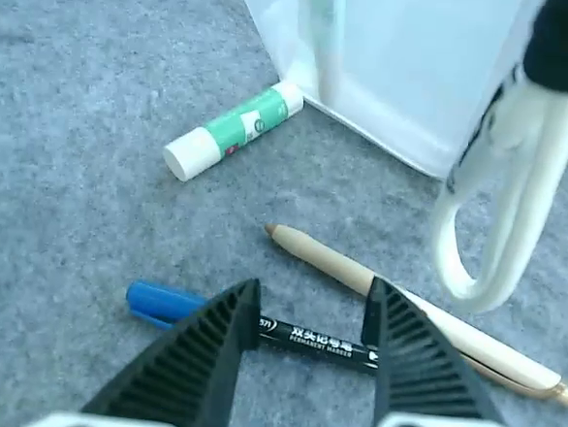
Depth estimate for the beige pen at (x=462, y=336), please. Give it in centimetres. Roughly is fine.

17 cm

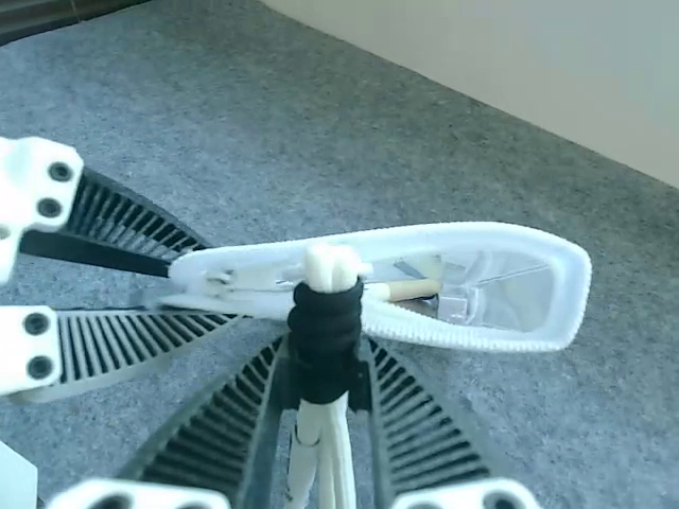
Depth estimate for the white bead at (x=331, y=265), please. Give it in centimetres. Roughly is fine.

11 cm

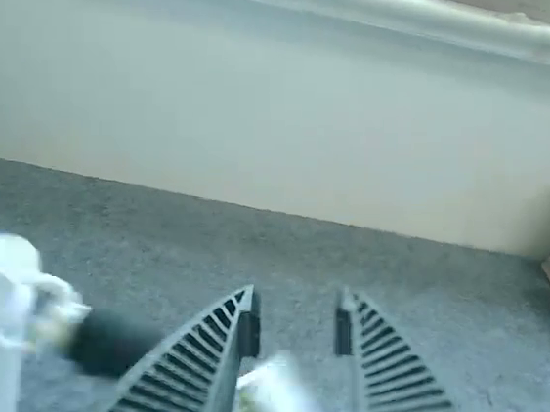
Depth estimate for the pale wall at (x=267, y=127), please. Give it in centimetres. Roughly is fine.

50 cm

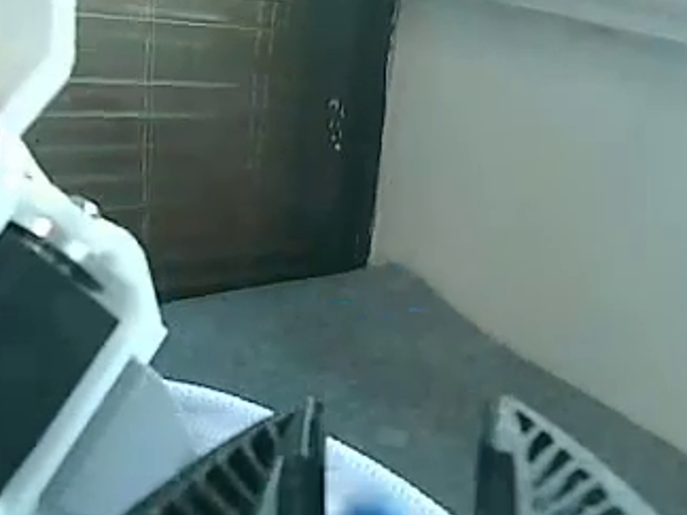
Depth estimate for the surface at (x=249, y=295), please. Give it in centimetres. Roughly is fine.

74 cm

